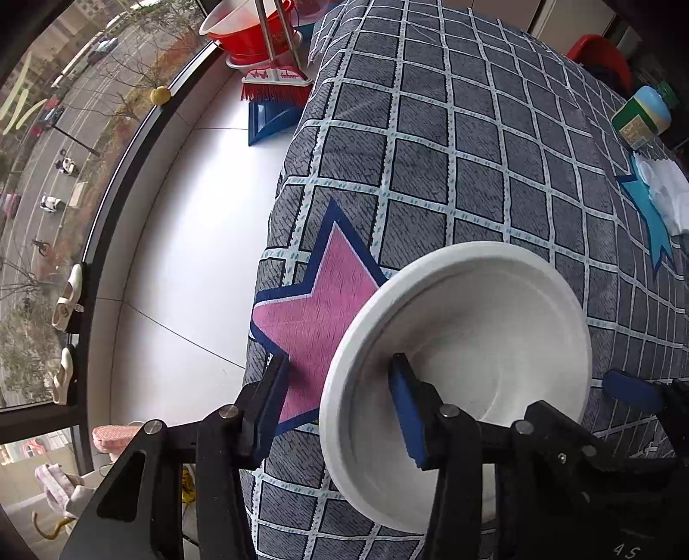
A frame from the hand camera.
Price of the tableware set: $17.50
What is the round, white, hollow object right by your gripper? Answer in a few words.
A white bowl

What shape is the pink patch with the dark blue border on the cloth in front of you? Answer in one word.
Star

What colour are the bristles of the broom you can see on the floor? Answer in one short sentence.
The broom's bristles are red.

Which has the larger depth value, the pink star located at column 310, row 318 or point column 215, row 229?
Point column 215, row 229

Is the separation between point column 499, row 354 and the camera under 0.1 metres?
No

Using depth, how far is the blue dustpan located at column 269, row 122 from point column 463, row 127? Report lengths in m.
0.80 metres

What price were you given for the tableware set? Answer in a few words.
$17.50

